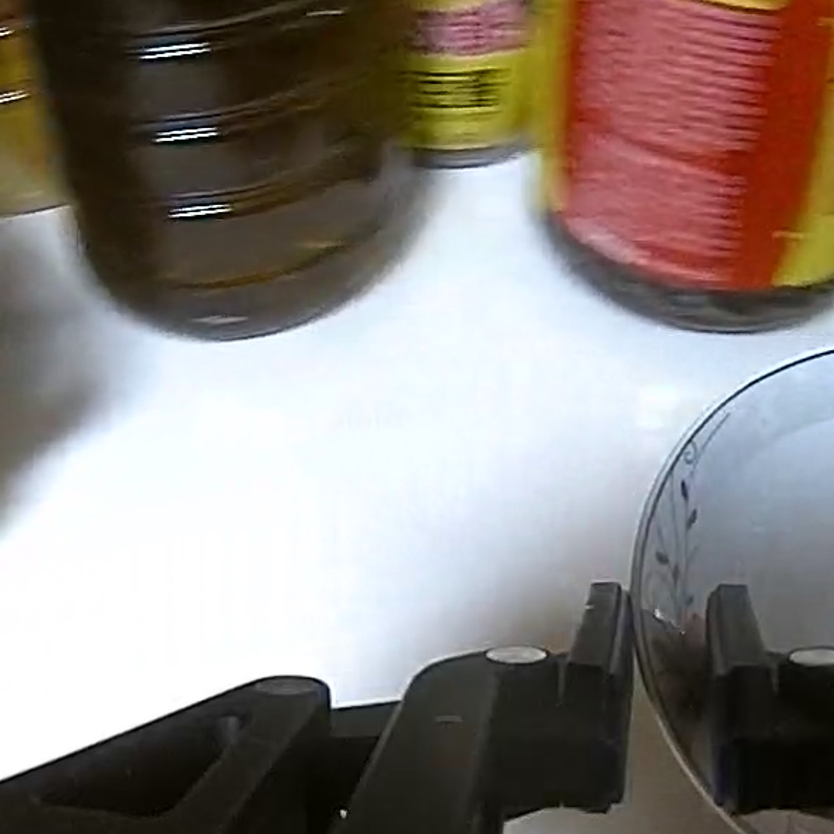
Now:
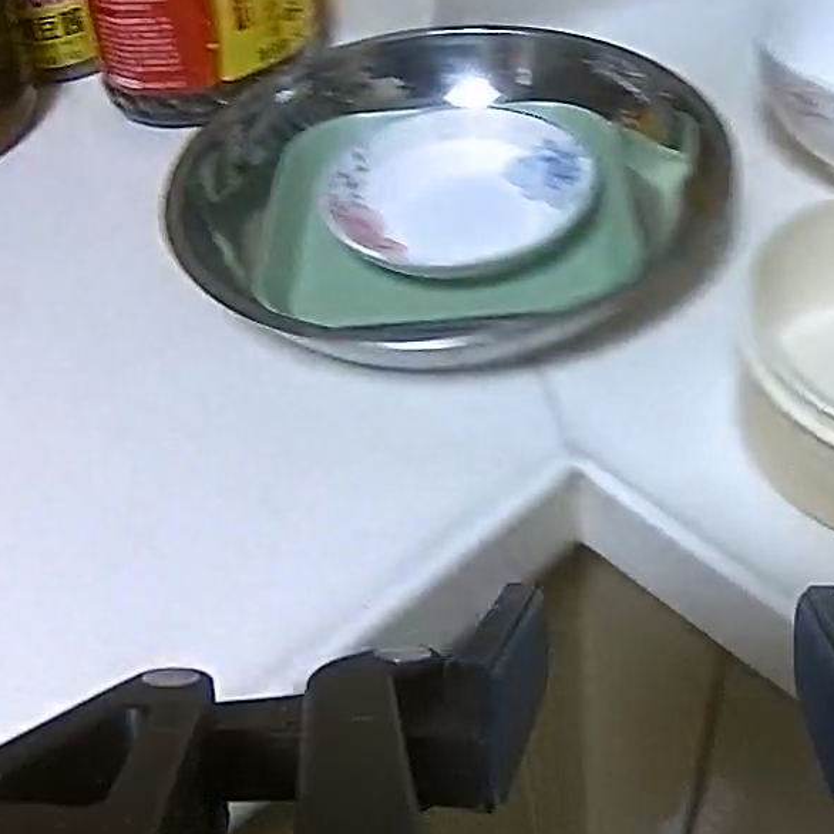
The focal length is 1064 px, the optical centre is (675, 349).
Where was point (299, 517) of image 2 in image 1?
out of view
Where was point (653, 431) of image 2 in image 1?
out of view
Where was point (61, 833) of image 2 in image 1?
on the gripper
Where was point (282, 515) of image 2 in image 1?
out of view
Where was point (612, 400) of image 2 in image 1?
out of view
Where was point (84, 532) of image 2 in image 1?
out of view
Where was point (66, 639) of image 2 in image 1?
out of view
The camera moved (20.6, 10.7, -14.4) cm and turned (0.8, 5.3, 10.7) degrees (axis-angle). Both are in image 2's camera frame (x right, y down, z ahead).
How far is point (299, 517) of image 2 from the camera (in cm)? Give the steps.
Match in image 1: out of view, so can't triangulate
Depth by eye ≈ 30.3 cm
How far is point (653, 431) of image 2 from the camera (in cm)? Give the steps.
Match in image 1: out of view, so can't triangulate
Depth by eye ≈ 33.7 cm
